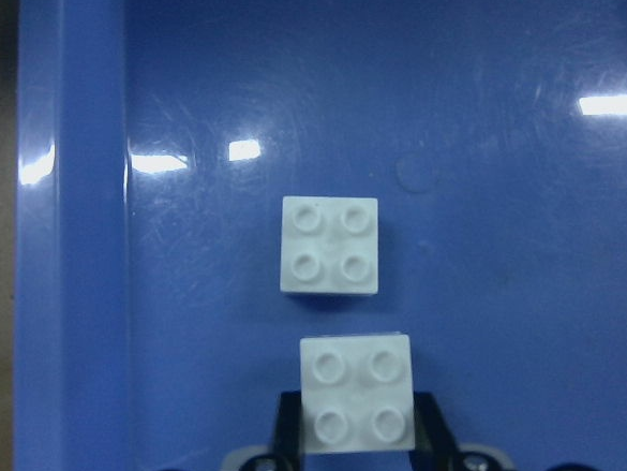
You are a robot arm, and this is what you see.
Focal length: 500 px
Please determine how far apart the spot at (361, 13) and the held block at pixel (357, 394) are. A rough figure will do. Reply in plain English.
Straight line: 6in.
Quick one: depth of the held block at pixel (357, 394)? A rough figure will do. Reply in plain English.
6in, roughly.
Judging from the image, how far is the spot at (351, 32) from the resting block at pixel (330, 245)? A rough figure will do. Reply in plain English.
Just about 4in.
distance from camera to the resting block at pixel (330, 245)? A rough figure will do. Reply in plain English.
It's roughly 6in from the lens.
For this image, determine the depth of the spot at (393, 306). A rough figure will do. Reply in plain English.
7in or so.
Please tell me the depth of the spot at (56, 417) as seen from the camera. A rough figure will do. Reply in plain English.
About 6in from the camera.
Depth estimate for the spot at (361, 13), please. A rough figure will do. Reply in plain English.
Roughly 8in from the viewpoint.
